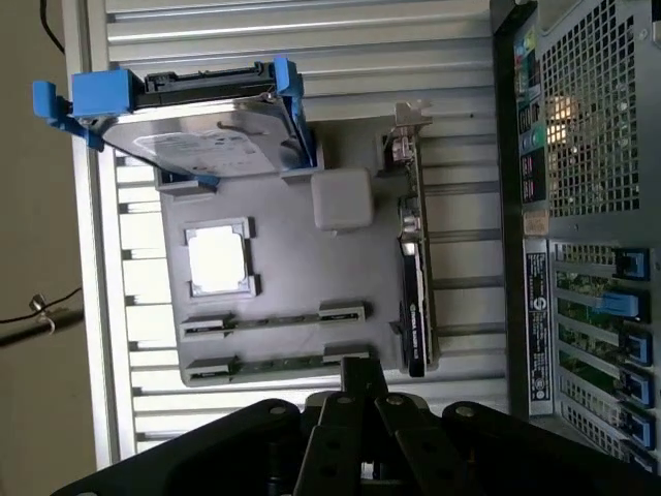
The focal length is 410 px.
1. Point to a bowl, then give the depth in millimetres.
Not in this picture.
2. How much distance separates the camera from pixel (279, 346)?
335 millimetres.
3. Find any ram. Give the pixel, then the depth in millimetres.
(274, 363), 332 millimetres
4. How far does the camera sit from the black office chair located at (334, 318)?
Not in frame.
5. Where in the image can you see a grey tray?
(289, 258)
